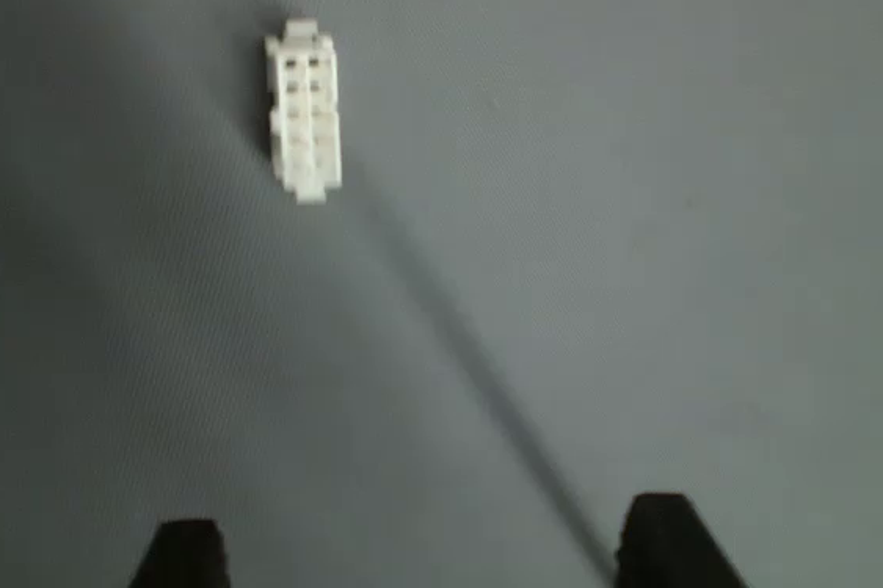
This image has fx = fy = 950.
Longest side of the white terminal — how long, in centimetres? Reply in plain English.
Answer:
It comes to about 3.4 centimetres.
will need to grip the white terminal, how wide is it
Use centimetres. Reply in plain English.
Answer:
Around 1.2 centimetres across.
